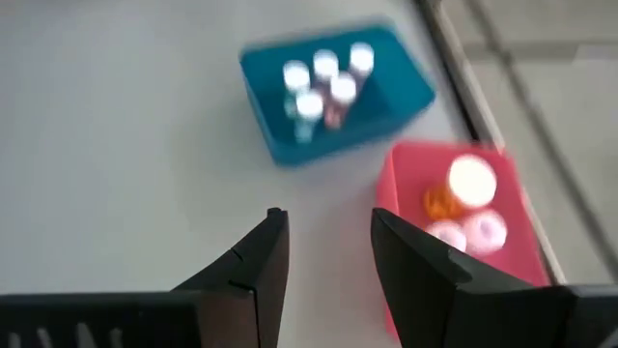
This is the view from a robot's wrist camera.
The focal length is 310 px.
Given the gripper's current pointing direction, how far ahead of the fingertips is the red bin at 404,179?
A) 8.8in
B) 4.8in
Answer:
A
How far ahead along the tool axis is the blue bin at 328,146 from the TCP?
A) 12.3in
B) 8.5in
Answer:
B
If you want to line up with the red bin at 404,179, is it a left or a right move?
A) left
B) right
Answer:
B
